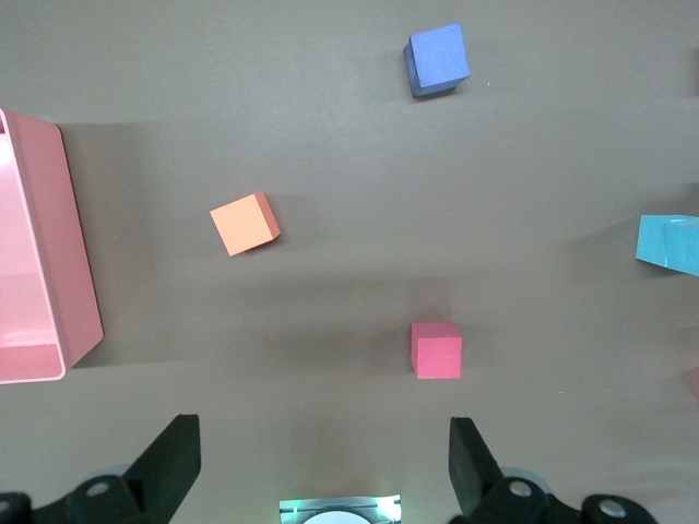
**Question:** Is the point at (139, 292) at less than 1 m from the camera? Yes or no?
**Answer:** yes

**Question:** please estimate depth for the point at (468, 344)
**Answer:** 0.621 m or so.

**Question:** What is the distance between the camera and the point at (8, 209)?
**Answer:** It's roughly 0.561 m from the lens.

**Question:** How far is the point at (464, 485) from me, looking through this camera?
**Answer:** That's 0.129 m.

**Question:** how far past the point at (39, 212) is the point at (256, 397), depth-wise
**Answer:** By about 0.150 m.

